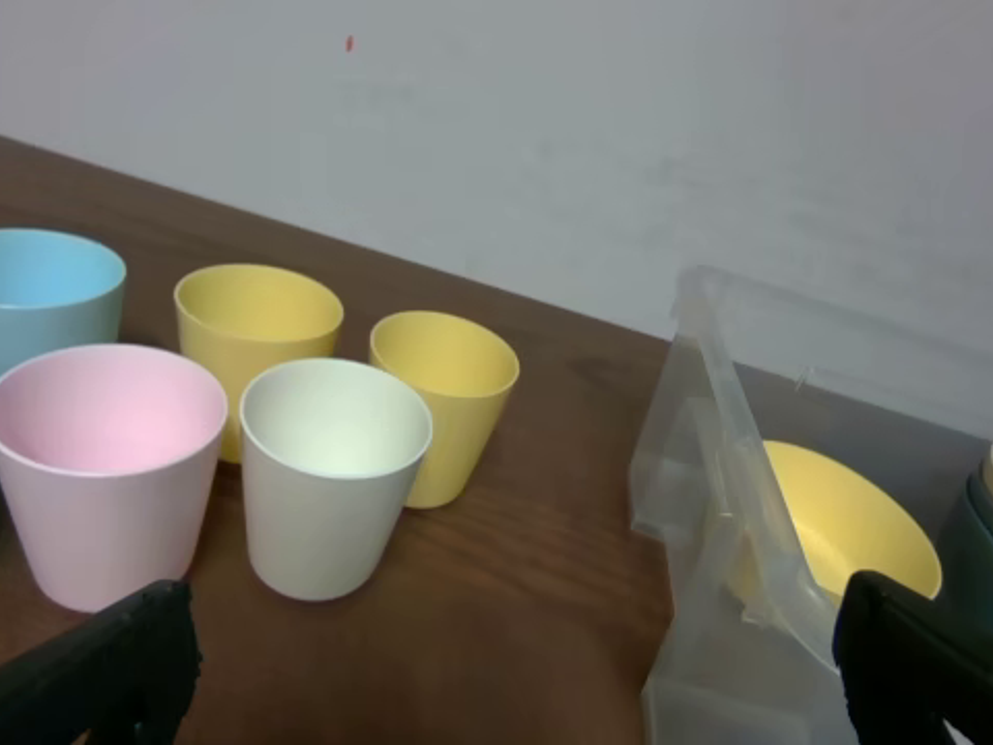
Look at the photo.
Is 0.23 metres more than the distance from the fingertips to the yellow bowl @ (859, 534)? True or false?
False
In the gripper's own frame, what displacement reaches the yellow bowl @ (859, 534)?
Right by 0.195 metres, then down by 0.168 metres, then forward by 0.219 metres
